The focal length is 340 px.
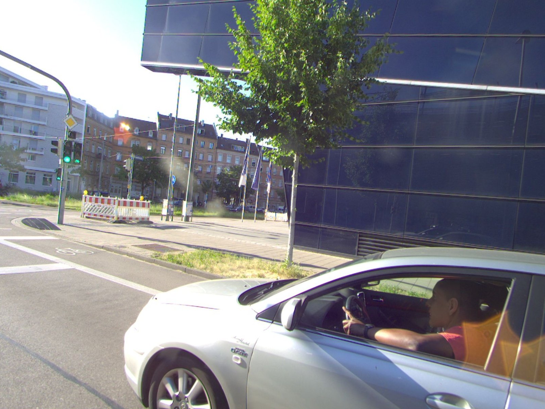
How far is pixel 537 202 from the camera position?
30.0 ft

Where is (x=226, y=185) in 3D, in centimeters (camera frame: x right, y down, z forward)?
(-1066, -418, 7704)

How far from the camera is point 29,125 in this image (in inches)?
2436

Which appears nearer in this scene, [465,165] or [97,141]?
[465,165]

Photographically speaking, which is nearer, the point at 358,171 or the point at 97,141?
the point at 358,171

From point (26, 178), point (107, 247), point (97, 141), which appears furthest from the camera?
point (97, 141)

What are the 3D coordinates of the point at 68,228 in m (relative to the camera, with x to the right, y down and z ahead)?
(-7.27, 0.82, 11.60)

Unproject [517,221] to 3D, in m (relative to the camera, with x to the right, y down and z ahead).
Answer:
(6.52, 0.44, 9.33)

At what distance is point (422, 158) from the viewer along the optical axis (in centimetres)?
1052

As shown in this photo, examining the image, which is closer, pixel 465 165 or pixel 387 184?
pixel 465 165

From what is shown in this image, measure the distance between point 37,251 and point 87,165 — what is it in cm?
7334

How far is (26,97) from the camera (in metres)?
62.6

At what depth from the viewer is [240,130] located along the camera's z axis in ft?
23.5

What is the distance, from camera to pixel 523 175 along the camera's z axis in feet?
30.6

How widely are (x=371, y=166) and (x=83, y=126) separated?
72660 millimetres

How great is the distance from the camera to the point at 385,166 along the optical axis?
11.0 metres

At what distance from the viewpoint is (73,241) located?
9.37 meters

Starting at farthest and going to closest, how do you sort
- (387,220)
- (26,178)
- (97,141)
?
(97,141)
(26,178)
(387,220)

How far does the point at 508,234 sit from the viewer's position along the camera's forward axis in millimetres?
9395

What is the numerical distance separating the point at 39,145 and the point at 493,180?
243 feet

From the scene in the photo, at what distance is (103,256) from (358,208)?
25.7 feet

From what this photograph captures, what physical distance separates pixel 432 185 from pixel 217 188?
6995 centimetres

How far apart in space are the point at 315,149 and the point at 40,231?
8963mm
